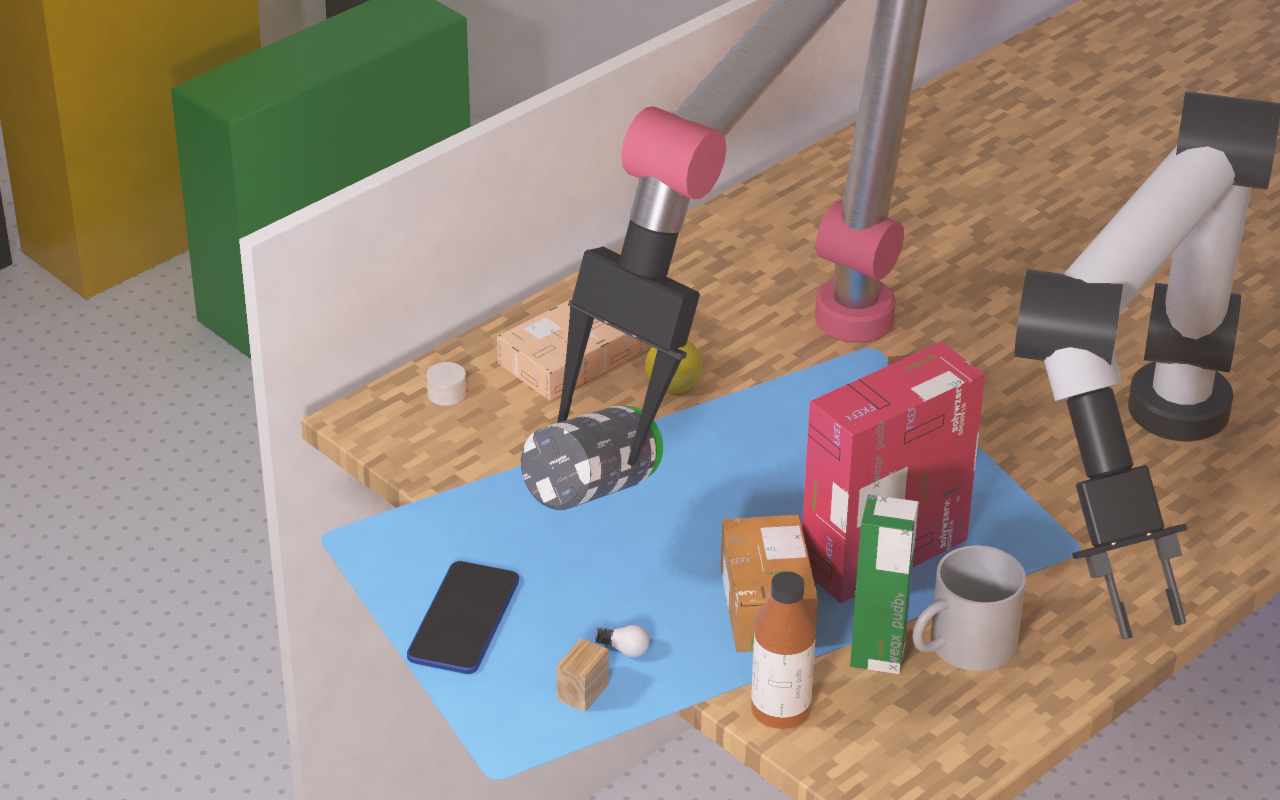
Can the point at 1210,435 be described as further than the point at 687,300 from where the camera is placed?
Yes

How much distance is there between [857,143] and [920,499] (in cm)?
44.9

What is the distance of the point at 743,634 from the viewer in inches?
102.97

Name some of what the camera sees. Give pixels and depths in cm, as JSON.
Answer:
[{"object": "bulb", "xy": [624, 639], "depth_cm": 260.6}, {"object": "jar", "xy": [588, 457], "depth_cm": 257.1}]

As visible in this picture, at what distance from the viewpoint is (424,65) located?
4.513 meters

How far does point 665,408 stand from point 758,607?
0.393m

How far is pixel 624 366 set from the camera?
9.802ft

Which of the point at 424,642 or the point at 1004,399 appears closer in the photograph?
the point at 424,642

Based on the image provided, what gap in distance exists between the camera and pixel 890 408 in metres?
2.586

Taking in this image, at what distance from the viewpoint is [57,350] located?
4568 millimetres

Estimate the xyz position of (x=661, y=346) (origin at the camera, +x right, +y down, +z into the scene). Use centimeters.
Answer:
(2.0, -5.0, 255.8)

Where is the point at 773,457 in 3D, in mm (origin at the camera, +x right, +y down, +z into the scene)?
(140, 60, 2864)

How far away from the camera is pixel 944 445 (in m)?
2.651

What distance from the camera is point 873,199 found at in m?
2.939

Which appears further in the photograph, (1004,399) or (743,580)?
(1004,399)

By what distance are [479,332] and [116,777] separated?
3.654ft

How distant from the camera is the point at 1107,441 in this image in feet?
8.232

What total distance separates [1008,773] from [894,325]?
2.276 feet
